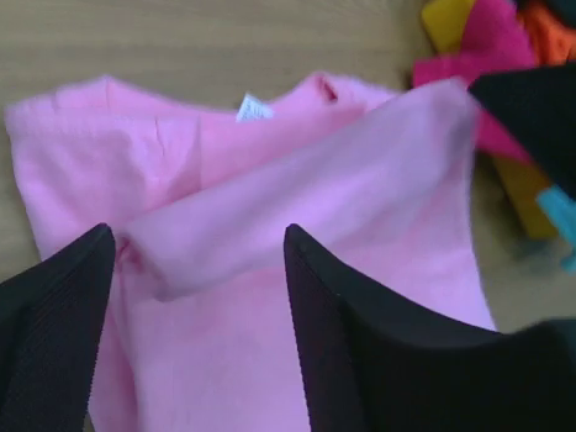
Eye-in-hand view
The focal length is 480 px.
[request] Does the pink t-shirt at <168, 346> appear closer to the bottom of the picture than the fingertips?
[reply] yes
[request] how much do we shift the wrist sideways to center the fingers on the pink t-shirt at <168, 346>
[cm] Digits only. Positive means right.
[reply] -1.5
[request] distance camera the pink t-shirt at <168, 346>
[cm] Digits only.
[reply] 21.6
